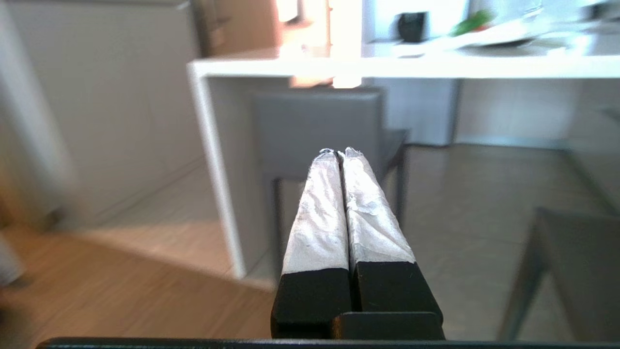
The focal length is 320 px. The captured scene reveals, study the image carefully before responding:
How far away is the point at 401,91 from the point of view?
2.386m

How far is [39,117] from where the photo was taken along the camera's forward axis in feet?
4.880

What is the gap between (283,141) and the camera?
85.9 cm

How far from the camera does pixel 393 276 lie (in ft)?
0.265

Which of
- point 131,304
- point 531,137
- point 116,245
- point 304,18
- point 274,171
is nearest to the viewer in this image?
point 274,171

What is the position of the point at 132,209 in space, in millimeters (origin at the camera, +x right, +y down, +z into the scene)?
(-1095, 192, 1906)

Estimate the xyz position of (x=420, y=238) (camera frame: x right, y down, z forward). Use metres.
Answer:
(0.517, 0.287, 1.487)

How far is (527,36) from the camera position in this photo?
0.744 m

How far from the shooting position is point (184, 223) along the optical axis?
1714mm

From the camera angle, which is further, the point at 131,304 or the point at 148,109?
the point at 148,109

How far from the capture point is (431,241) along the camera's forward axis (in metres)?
1.465

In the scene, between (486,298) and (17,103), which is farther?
(17,103)

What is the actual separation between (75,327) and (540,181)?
7.950 feet

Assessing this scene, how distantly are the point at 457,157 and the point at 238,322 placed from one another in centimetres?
185.3

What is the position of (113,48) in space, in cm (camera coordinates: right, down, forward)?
(-112.5, -73.5, 175.5)

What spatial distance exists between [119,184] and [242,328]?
1295 mm

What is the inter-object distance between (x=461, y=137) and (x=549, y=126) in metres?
0.570

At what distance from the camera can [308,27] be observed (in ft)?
14.715

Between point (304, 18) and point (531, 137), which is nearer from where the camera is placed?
point (531, 137)

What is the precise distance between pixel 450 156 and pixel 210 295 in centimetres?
185.6

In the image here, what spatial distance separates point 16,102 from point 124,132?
488 mm

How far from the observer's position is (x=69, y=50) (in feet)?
5.137

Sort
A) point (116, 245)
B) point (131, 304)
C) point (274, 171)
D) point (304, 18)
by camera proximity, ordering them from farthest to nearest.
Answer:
point (304, 18)
point (116, 245)
point (131, 304)
point (274, 171)
